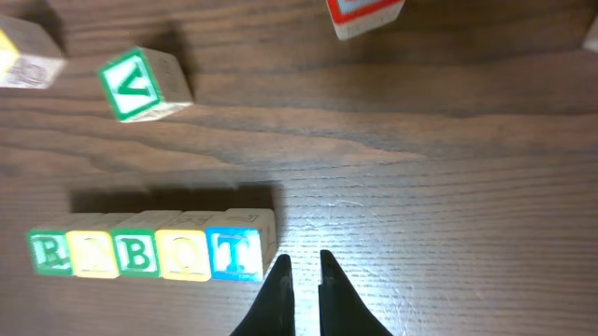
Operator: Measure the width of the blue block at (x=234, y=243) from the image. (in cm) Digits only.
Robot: 2.9
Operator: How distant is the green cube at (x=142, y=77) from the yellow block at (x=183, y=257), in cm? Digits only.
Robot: 9.6
